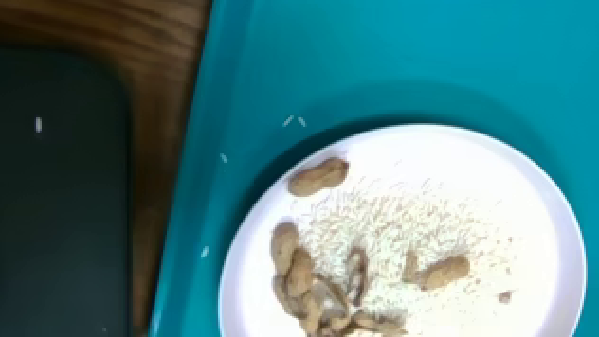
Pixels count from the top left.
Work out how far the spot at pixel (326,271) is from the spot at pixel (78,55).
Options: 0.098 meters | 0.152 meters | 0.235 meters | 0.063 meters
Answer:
0.152 meters
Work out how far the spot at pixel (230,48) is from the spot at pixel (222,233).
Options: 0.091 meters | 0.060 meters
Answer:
0.091 meters
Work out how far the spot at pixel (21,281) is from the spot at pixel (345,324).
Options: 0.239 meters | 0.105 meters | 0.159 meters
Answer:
0.159 meters
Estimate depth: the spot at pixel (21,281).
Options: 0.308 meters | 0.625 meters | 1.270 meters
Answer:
0.308 meters
